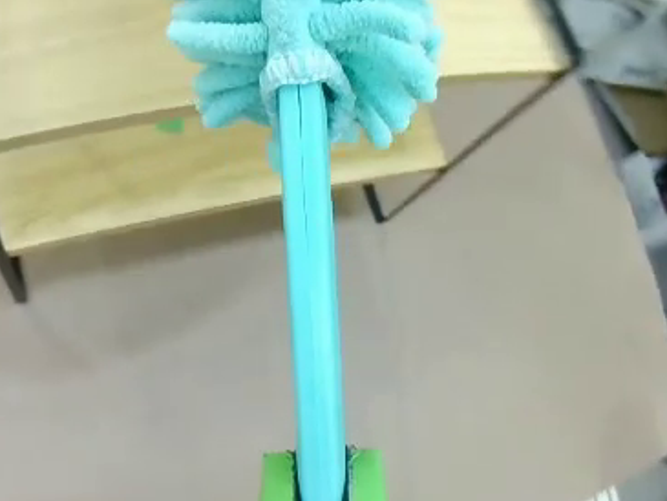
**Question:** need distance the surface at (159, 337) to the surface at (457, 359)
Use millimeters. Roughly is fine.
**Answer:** Around 331 millimeters.

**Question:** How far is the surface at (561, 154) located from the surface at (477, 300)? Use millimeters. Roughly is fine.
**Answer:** Straight line: 269 millimeters.

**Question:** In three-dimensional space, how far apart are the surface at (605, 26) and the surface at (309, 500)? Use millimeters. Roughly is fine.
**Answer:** I'd say 2345 millimeters.

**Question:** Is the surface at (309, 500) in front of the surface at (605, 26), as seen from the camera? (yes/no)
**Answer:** Yes

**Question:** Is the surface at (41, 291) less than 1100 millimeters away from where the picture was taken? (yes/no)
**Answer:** Yes

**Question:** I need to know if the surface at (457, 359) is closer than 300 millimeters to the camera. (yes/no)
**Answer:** No

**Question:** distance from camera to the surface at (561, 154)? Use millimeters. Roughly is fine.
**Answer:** It's about 883 millimeters away.

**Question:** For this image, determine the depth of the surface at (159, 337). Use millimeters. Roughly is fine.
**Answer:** Somewhere near 632 millimeters.

